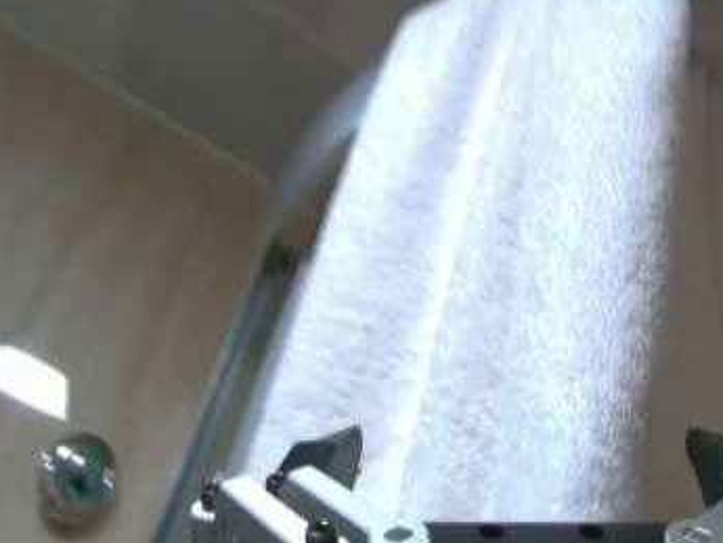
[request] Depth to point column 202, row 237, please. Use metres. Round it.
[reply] 1.17 metres.
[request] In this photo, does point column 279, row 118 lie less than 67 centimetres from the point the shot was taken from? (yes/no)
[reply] No.
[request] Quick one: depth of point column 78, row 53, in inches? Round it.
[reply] 47 inches.
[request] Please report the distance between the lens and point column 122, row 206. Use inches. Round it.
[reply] 45 inches.
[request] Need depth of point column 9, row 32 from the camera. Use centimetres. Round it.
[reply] 120 centimetres.
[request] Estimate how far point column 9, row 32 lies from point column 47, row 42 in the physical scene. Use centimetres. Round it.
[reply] 6 centimetres.
